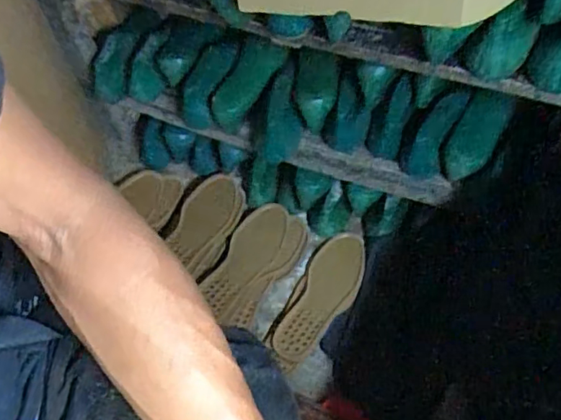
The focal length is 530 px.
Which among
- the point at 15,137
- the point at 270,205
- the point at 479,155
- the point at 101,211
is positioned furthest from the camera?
the point at 270,205

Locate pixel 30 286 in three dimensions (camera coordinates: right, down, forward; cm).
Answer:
(-19.6, 6.0, 41.6)

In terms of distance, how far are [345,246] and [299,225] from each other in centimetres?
9.9

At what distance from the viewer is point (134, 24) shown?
44.35 inches

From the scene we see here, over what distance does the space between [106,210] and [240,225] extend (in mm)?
729

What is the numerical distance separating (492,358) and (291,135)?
497 mm

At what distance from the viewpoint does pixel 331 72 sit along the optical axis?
2.836ft

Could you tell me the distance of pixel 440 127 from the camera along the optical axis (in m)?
0.843

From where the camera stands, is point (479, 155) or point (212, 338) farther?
point (479, 155)

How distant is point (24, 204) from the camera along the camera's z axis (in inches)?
11.34

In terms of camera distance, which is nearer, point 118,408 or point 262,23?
point 118,408

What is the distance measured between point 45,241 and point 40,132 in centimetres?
6.4

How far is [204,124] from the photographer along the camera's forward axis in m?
1.027

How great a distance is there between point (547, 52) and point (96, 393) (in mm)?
597

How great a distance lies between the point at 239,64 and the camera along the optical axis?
0.932m

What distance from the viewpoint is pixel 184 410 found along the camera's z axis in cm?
31.5

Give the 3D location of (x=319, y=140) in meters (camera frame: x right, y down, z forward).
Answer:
(0.069, -0.124, 0.957)

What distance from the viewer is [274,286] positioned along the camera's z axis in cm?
101.0

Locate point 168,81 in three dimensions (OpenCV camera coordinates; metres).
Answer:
(-0.212, -0.245, 1.009)

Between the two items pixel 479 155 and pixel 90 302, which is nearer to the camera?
pixel 90 302

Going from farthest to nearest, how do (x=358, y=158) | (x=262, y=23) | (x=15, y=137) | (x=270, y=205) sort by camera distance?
(x=270, y=205) > (x=358, y=158) > (x=262, y=23) > (x=15, y=137)

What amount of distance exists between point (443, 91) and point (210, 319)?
1.986 feet

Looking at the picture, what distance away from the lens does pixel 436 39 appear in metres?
0.619
